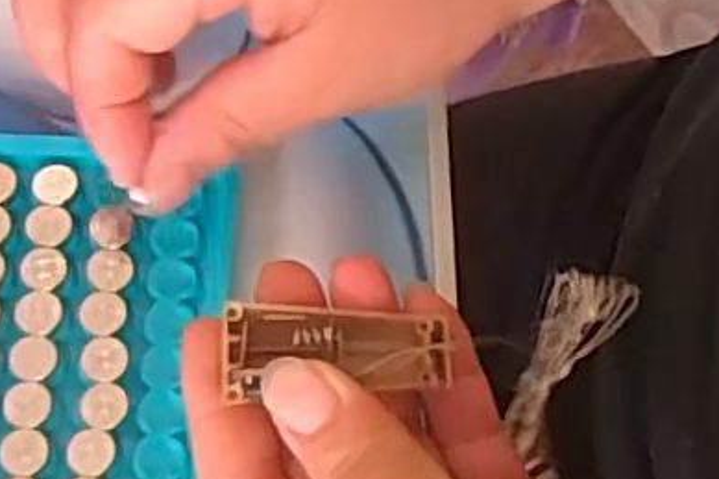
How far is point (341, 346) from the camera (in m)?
0.23
